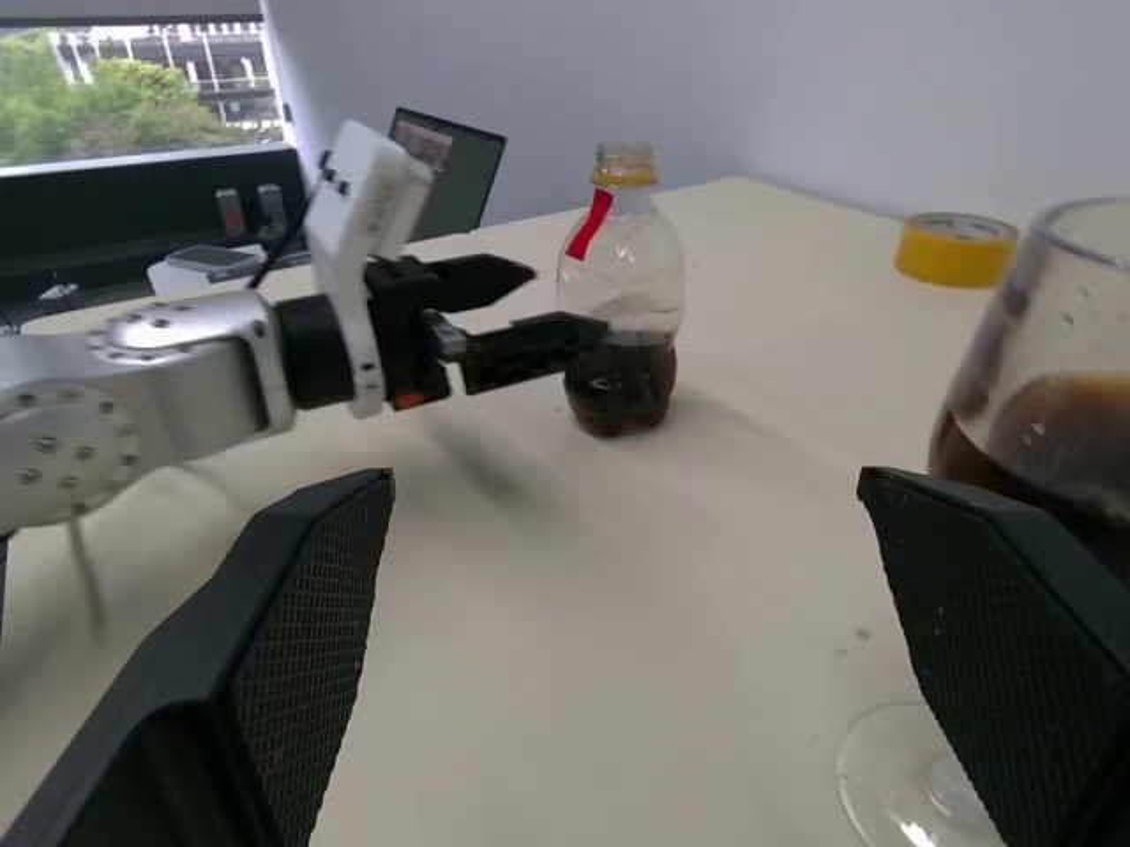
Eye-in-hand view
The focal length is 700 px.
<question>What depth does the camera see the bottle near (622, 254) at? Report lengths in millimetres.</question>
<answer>366 mm</answer>
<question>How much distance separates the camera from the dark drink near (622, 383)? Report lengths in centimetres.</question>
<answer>39.2 cm</answer>
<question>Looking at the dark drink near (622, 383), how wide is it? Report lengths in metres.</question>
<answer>0.064 m</answer>
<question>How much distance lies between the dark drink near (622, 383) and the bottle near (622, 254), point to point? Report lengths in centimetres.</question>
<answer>7.1 cm</answer>
